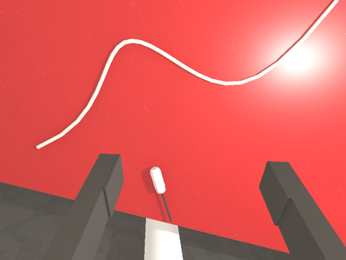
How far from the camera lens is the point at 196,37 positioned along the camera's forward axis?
0.33 meters

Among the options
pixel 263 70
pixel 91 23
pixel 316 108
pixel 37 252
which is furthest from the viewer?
pixel 37 252

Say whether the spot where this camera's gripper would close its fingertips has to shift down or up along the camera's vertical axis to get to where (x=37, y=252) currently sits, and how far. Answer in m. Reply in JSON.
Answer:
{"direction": "down", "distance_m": 0.273}

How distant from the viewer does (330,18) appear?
0.34 m

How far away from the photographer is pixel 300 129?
39.0 centimetres

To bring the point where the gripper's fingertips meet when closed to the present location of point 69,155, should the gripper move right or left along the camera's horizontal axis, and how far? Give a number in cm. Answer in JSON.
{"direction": "left", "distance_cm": 19.0}

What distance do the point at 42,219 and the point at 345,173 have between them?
765 millimetres

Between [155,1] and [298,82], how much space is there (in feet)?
0.88

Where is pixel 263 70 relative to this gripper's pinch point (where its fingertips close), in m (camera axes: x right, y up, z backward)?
(0.139, 0.124, -0.227)

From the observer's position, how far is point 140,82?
1.113ft

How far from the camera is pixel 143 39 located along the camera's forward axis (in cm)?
32.1

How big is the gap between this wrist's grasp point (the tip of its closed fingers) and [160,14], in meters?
0.27

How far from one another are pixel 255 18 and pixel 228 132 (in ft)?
0.61

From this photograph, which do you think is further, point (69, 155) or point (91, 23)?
point (69, 155)

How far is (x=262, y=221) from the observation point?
44.5 centimetres

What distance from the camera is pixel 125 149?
0.37 meters

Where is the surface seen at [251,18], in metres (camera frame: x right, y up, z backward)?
(0.122, 0.173, -0.326)

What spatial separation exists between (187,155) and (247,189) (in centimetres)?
14.4

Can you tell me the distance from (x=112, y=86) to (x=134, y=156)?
126 mm

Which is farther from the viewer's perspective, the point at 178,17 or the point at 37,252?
the point at 37,252

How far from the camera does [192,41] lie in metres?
0.33

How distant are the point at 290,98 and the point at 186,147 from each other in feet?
0.66

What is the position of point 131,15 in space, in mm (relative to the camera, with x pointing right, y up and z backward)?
(-60, 168, -310)

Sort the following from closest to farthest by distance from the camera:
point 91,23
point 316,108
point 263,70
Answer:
point 91,23 < point 263,70 < point 316,108

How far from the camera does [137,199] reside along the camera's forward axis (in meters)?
0.40

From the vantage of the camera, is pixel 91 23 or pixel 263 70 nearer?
pixel 91 23

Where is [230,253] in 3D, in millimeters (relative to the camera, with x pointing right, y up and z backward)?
(204, -441, -755)
